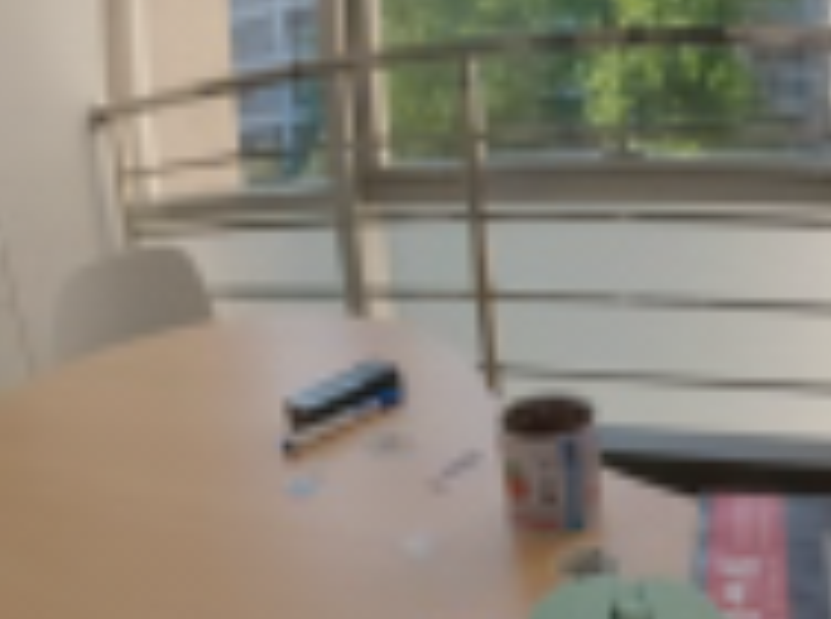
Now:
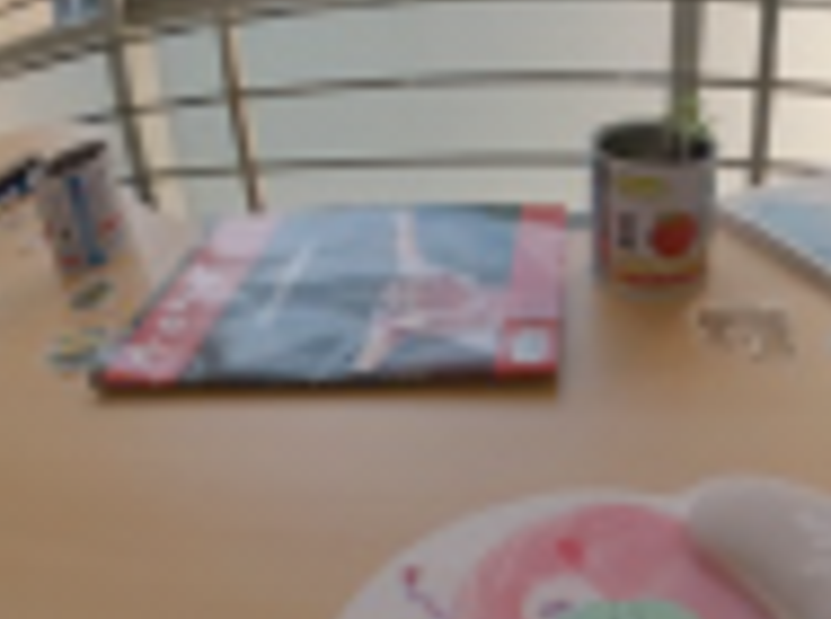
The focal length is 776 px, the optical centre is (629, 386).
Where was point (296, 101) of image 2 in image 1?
[551, 307]
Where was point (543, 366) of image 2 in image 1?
out of view
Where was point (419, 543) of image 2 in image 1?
out of view
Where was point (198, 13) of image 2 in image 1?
[445, 203]
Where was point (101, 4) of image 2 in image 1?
[324, 174]
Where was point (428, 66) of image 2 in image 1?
[686, 287]
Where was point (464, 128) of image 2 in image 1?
[717, 350]
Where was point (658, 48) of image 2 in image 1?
out of view
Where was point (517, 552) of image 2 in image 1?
out of view
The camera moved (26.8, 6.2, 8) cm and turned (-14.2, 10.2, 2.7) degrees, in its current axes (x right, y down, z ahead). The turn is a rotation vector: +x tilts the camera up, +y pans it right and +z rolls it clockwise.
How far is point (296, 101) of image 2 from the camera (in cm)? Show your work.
In image 1: (551, 307)
Lens distortion: too large to triangulate
Estimated depth ≈ 172.6 cm
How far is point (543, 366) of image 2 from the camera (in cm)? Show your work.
In image 1: out of view, so can't triangulate
Estimated depth ≈ 38.4 cm
